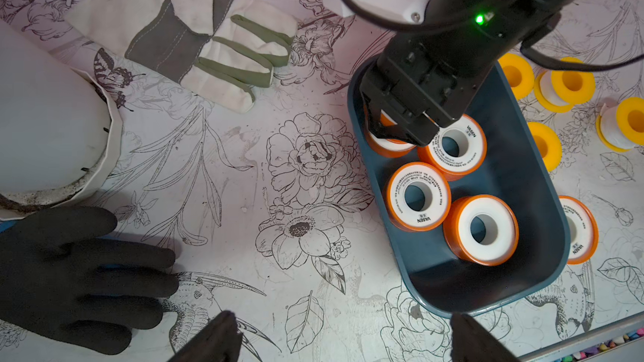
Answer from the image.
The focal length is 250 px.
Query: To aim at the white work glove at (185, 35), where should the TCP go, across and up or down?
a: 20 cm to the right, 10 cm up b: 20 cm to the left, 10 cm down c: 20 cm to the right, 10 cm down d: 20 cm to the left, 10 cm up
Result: d
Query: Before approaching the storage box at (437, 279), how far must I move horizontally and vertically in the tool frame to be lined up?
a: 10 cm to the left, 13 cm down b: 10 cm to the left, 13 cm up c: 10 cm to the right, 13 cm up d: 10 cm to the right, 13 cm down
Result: d
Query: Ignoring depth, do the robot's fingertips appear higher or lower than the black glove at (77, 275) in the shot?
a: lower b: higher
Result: a
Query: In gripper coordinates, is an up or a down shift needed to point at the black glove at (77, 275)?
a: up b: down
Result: b
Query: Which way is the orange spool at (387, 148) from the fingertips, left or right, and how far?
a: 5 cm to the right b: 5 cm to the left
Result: a
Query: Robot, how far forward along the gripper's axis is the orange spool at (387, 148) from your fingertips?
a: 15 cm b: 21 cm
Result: b
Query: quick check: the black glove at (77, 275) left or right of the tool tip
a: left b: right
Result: a
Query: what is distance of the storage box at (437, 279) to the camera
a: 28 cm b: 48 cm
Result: a
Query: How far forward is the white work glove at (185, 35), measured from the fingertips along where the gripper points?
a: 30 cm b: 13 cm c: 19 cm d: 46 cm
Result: a
